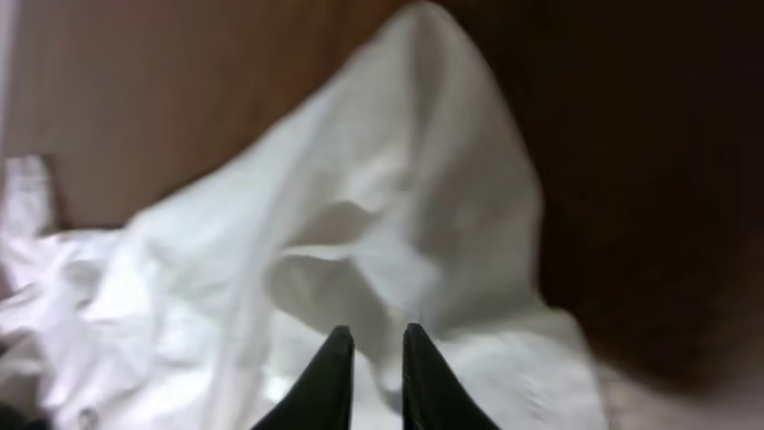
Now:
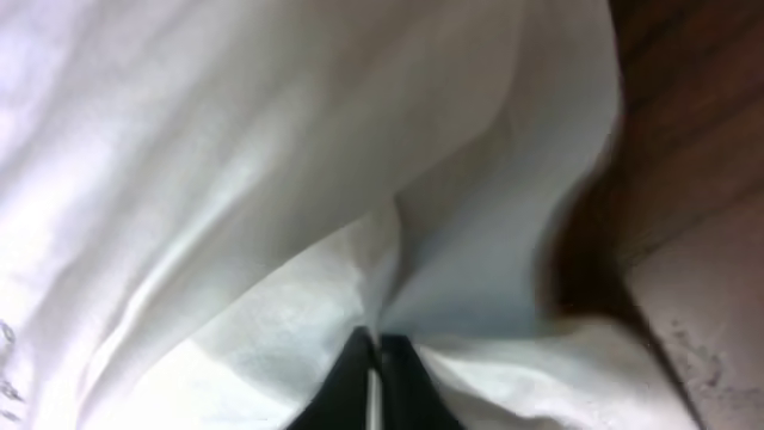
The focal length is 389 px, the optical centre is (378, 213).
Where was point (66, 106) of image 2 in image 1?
[256, 364]
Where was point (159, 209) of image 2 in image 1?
out of view
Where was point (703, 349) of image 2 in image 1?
out of view
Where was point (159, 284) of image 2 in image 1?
out of view
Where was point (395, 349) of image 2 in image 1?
on the gripper
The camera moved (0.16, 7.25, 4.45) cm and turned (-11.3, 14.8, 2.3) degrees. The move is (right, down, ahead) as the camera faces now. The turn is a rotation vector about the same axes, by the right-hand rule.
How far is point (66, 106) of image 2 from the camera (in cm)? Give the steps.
In image 1: (256, 364)
Lens distortion: small
With the camera's turn undone = (256, 364) rotated by (11.3, -14.8, -2.3) degrees = (150, 300)
Disparity in y = 300 - 106 = 194 px
Pixels from centre = 300 - 213 = 87 px
Depth = (focal length * move down - pixels from centre * move ahead) / disparity = (389 * 7.25 - 87 * 4.45) / 194 = (2820.25 - 387.15) / 194 = 2433.1 / 194 = 12.5 cm
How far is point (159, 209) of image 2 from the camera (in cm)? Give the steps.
In image 1: out of view, so can't triangulate
Depth: about 12.6 cm
